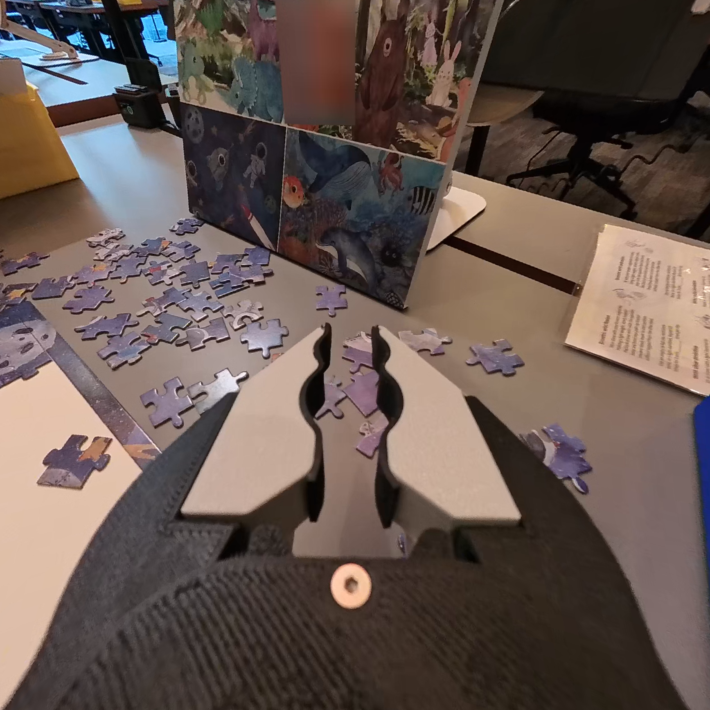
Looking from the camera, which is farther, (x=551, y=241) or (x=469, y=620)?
(x=551, y=241)

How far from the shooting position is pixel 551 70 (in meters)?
0.202

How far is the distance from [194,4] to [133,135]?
0.415 metres

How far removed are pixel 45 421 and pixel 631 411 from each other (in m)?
0.388

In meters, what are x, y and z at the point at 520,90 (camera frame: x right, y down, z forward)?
(0.108, -0.171, 0.217)

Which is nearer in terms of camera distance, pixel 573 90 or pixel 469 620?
pixel 469 620

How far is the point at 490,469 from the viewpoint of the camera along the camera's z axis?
0.237 feet

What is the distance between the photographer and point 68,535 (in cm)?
17.2

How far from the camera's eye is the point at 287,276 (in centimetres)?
32.1

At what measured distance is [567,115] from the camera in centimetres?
158.1

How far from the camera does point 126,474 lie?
19.4cm

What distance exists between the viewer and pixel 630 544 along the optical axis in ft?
0.550

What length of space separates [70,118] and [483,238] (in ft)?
2.722

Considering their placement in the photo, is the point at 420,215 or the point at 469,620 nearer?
the point at 469,620

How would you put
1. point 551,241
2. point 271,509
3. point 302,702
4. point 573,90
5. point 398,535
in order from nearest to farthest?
point 302,702 < point 271,509 < point 398,535 < point 573,90 < point 551,241

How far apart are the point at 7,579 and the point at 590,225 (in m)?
0.550

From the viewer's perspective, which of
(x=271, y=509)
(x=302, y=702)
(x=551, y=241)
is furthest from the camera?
(x=551, y=241)

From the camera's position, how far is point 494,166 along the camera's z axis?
225.4 centimetres

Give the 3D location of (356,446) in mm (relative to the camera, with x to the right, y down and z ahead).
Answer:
(1, 57, 203)

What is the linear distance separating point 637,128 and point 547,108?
397 millimetres

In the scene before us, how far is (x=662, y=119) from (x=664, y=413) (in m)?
1.989

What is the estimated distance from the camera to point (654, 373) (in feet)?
0.770

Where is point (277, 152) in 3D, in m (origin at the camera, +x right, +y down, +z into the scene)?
(-0.070, -0.183, 0.299)
